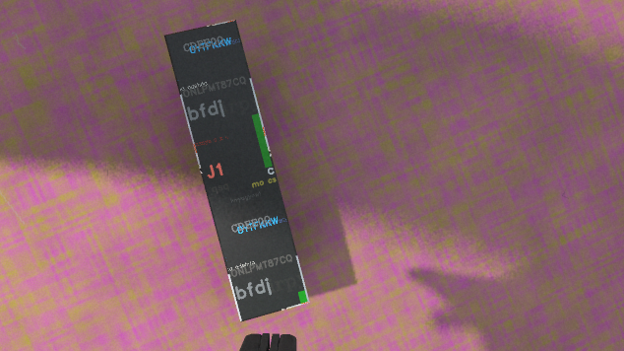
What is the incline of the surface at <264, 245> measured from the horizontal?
Roughly 0°

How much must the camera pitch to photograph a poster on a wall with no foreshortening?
Roughly 83°

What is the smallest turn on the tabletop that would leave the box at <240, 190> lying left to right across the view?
Roughly 75°

